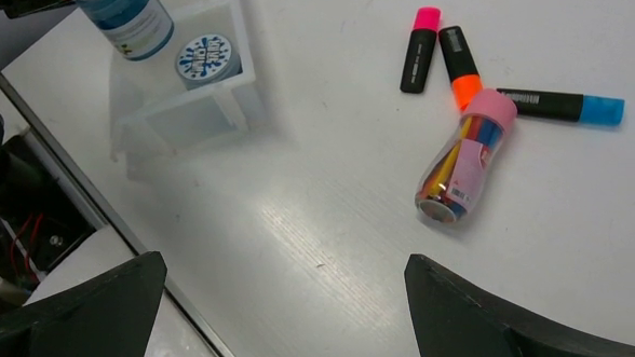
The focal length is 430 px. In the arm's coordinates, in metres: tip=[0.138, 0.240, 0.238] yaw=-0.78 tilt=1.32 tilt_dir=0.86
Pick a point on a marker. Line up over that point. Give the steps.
Marker: at (422, 39)
Where the gripper would land: (359, 345)
Gap right in the picture ≈ 0.084 m
Gap up in the picture ≈ 0.302 m
Picture right, in the arm's axes = (cos(yaw), sin(yaw)) = (cos(-0.78), sin(-0.78)) = (0.711, -0.703)
Picture up, in the arm's axes = (-sin(yaw), cos(yaw)) = (0.703, 0.711)
Move = gap right × picture right + gap up × picture up = 0.084 × (0.711, -0.703) + 0.302 × (0.703, 0.711) = (0.272, 0.156) m
New position = tip + move = (0.138, 0.240) + (0.272, 0.156) = (0.410, 0.396) m
Length of the move = √(0.272² + 0.156²) = 0.314 m
Lined up to begin with (within 0.02 m)? 0.314 ≥ 0.02, so no
